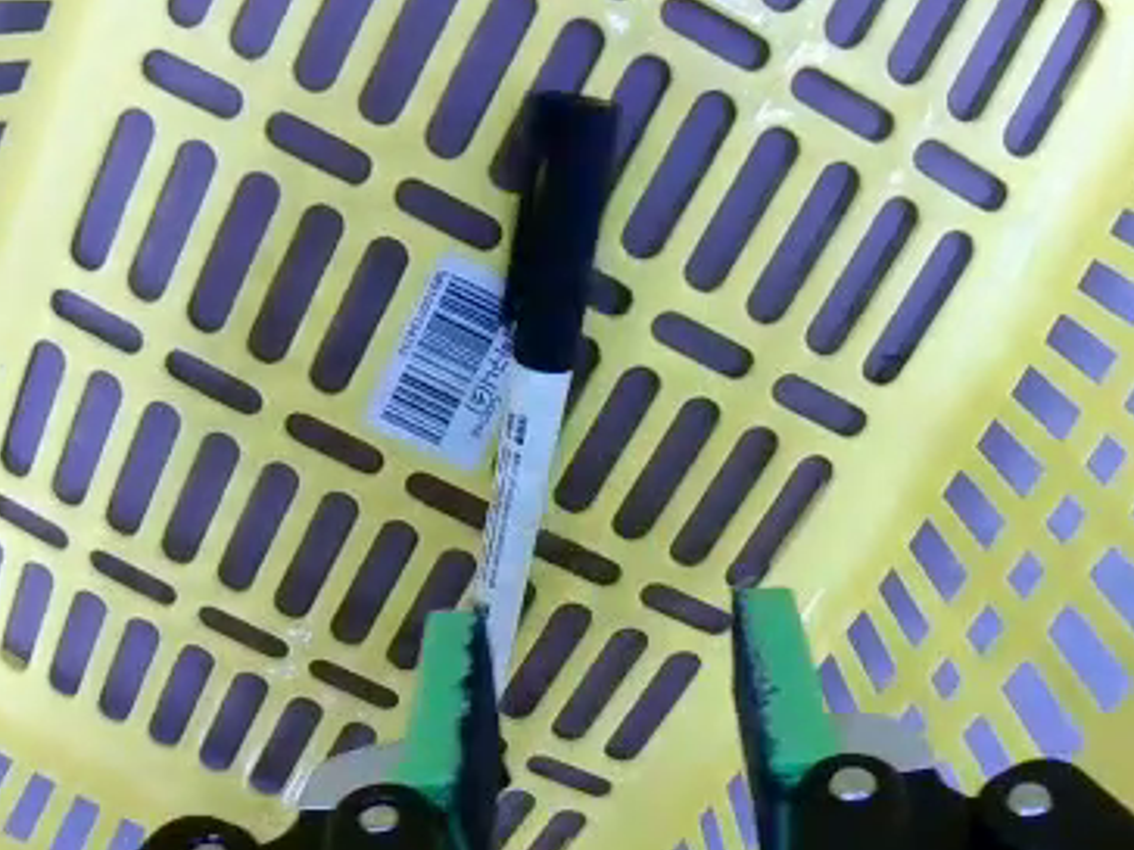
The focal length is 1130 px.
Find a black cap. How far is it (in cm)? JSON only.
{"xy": [571, 129], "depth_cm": 19.0}
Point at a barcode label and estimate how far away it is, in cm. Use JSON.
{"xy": [440, 390], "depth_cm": 22.1}
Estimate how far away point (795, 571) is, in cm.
23.3
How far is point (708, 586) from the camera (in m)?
0.235
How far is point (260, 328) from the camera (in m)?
0.220
